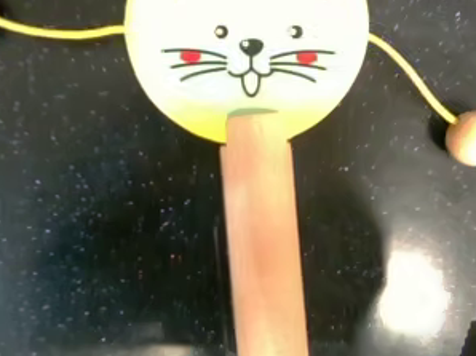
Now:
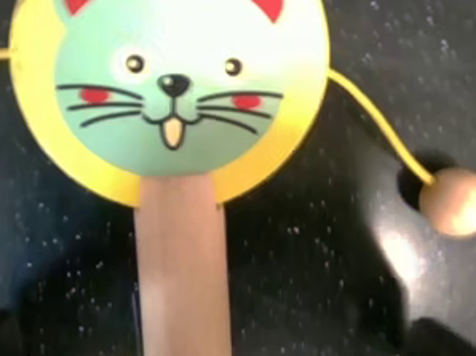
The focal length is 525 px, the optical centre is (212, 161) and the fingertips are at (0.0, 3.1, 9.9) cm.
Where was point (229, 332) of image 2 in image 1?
[298, 239]
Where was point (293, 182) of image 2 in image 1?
[342, 129]
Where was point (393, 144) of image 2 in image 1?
[423, 93]
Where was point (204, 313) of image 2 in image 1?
[278, 221]
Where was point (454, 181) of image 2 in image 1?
[474, 119]
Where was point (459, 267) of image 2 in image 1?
out of view
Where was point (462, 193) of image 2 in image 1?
out of view
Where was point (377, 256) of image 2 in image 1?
[413, 189]
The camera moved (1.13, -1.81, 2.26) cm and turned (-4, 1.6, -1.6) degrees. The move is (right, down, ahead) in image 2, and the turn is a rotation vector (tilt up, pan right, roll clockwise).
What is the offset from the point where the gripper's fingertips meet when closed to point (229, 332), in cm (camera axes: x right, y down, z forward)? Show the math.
Match in image 1: (298, 239)
Lens distortion: small
With the camera's turn undone = (298, 239) rotated by (4, -1.6, 1.6) degrees = (281, 204)
Disparity in y = 204 - 332 = -128 px
Pixels from centre = 204 - 161 = 43 px
Depth = (focal length · move down - pixels from centre · move ahead) / disparity = (525 · (-1.81) - 43 · 2.26) / (-128) = (-950.25 - 97.18) / (-128) = -1047.43 / (-128) = 8.2 cm
Right of the camera = (x - centre x) · depth / focal length = (229 - 212) · 8.2 / 525 = 0.3 cm
Down from the camera = (y - centre y) · depth / focal length = (332 - 161) · 8.2 / 525 = 2.7 cm
Offset = (right, down, depth) - fingertips = (0.3, 2.7, 8.2) - (0.0, 3.1, 9.9) = (0.3, -0.4, -1.7) cm
Between the fingers? maybe
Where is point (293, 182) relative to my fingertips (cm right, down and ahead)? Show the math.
Match in image 1: (342, 129)
Lens distortion: small
With the camera's turn undone = (342, 129) rotated by (4, -1.6, 1.6) degrees = (329, 96)
Disparity in y = 96 - 182 = -86 px
Pixels from centre = 96 - 161 = -65 px
Depth = (focal length · move down - pixels from centre · move ahead) / disparity = (525 · (-1.81) - (-65) · 2.26) / (-86) = (-950.25 - (-146.9)) / (-86) = -803.35 / (-86) = 9.3 cm
Right of the camera = (x - centre x) · depth / focal length = (293 - 212) · 9.3 / 525 = 1.4 cm
Down from the camera = (y - centre y) · depth / focal length = (182 - 161) · 9.3 / 525 = 0.4 cm
Offset = (right, down, depth) - fingertips = (1.4, 0.4, 9.3) - (0.0, 3.1, 9.9) = (1.4, -2.7, -0.6) cm
Between the fingers? no
